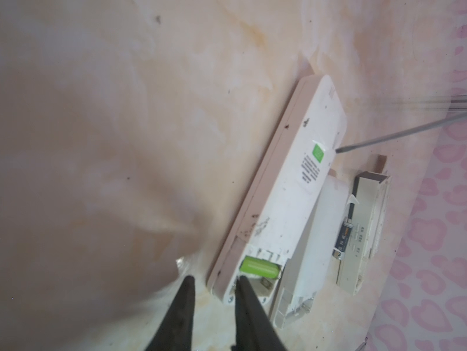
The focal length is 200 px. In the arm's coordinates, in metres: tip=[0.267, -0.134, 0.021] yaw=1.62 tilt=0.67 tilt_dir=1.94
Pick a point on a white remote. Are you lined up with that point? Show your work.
White remote: pixel (290, 194)
Spot straight below the gripper: (194, 268)
Gap right in the picture ~ 0.056 m
Gap up in the picture ~ 0.032 m
Picture right, in the arm's axes = (cos(yaw), sin(yaw)) = (cos(1.62), sin(1.62)) = (-0.049, 0.999)
Picture up, in the arm's axes = (-sin(yaw), cos(yaw)) = (-0.999, -0.049)
Move = gap right * picture right + gap up * picture up = 0.056 * (-0.049, 0.999) + 0.032 * (-0.999, -0.049) = (-0.035, 0.054) m
Target = tip + move = (0.267, -0.134) + (-0.035, 0.054) = (0.232, -0.080) m
Length of the move = sqrt((-0.035)**2 + 0.054**2) = 0.064 m
Lined up (within 0.02 m)? 0.064 >= 0.02, so no
